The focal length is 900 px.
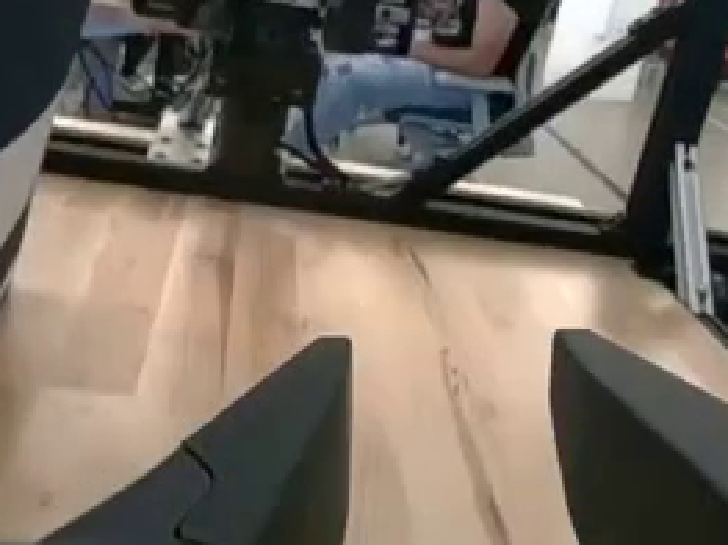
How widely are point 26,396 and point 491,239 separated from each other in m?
0.46

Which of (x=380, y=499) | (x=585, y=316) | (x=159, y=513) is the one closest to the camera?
(x=159, y=513)

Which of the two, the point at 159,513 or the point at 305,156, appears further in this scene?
the point at 305,156

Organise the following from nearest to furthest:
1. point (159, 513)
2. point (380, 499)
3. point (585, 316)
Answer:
point (159, 513), point (380, 499), point (585, 316)

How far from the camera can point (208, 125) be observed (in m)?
0.86

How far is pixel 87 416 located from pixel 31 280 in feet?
0.50

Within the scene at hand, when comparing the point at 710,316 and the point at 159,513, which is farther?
the point at 710,316

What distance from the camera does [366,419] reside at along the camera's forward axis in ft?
1.59

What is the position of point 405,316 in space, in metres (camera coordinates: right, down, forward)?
(0.029, 0.029, 0.616)

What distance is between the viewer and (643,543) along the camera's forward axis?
3.30 inches

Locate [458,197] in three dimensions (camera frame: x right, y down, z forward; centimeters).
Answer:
(8.7, -7.0, 82.6)

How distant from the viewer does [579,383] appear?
0.10 metres

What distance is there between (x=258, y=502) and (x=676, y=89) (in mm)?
768

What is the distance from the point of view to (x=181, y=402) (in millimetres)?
465

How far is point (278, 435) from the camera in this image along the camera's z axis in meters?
0.08

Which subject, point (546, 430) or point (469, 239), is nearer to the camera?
point (546, 430)

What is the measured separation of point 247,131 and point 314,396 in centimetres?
69.1

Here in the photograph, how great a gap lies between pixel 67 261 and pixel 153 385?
159mm

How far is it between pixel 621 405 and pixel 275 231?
0.64 meters

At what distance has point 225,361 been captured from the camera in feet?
1.68

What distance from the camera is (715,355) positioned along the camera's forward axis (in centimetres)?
65.8

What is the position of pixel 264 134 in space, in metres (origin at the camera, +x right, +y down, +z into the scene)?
(-0.084, -0.118, 0.758)

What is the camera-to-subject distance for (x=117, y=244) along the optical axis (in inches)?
24.84
